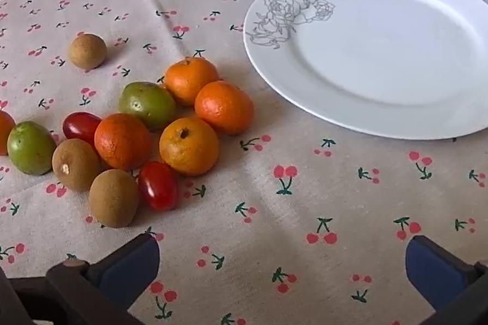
Turning the picture 90 degrees clockwise into portrait, which half would hold the white plate at (380,49), the top or bottom?
bottom
For someone standing across from the camera and looking straight back at it, is the green fruit at (29,145) to the left or right of the orange at (220,104)?
right
